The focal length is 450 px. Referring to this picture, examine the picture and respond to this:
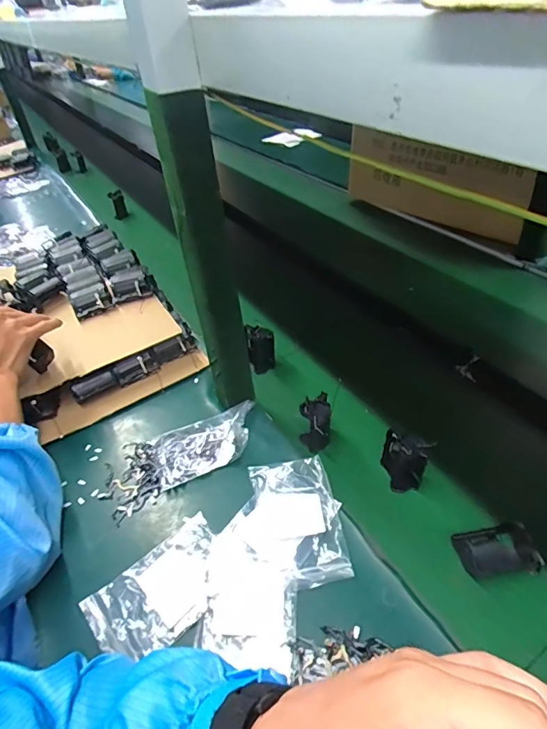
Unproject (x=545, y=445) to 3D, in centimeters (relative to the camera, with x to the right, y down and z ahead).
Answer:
(43.1, 12.8, 70.7)

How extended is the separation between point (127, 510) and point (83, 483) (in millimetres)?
89

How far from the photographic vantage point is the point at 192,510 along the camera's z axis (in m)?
0.543

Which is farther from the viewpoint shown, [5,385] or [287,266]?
[287,266]

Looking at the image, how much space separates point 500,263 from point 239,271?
58.9 cm

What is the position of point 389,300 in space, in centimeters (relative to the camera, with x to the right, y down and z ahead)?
(23.5, -12.9, 90.5)

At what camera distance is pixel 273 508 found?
53.3cm

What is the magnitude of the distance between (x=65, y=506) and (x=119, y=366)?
227 millimetres

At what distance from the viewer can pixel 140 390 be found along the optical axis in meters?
0.712

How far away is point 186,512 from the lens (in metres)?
0.543

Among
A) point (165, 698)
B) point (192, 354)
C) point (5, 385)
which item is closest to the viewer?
point (165, 698)

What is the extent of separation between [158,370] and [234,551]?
347 millimetres

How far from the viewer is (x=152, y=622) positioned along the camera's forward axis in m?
0.454

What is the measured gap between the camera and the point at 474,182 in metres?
0.982

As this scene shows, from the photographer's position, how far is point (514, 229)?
908 millimetres

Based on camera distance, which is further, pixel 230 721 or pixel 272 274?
pixel 272 274

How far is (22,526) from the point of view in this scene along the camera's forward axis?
0.474 m

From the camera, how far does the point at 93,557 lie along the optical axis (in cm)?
51.4

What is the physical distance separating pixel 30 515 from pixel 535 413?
0.728 m

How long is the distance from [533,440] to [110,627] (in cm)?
65.5

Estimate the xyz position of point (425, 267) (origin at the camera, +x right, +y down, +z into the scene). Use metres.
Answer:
(0.311, -0.199, 0.914)

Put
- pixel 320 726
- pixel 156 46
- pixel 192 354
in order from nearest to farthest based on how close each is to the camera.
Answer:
pixel 320 726
pixel 156 46
pixel 192 354

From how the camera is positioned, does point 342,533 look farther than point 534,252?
No
